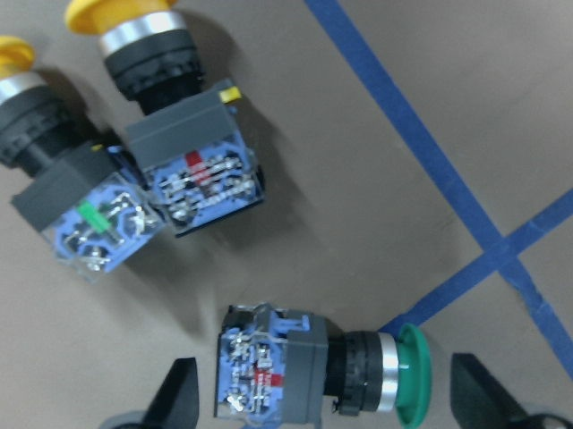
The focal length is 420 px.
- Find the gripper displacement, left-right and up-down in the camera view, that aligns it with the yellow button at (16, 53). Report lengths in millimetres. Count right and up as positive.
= (-101, 113)
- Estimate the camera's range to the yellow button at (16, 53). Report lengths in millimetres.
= 134
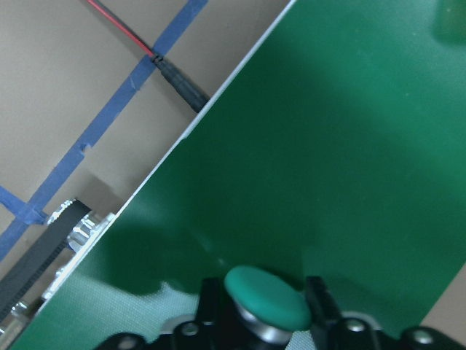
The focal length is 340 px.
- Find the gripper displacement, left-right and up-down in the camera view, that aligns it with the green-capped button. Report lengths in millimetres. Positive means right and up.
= (-4, 14)
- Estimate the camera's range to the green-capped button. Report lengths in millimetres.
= 138
